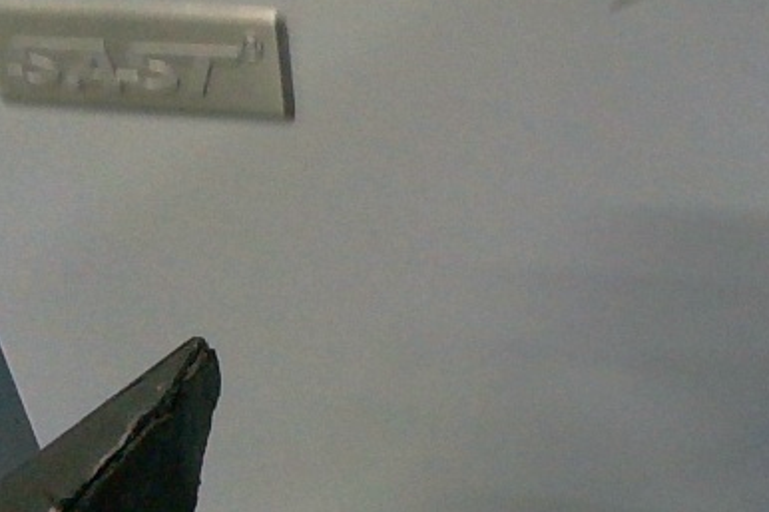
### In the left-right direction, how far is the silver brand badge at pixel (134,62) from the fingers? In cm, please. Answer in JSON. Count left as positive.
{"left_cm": 9.6}

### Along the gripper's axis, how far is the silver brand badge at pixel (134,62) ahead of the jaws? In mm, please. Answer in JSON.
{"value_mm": 126}

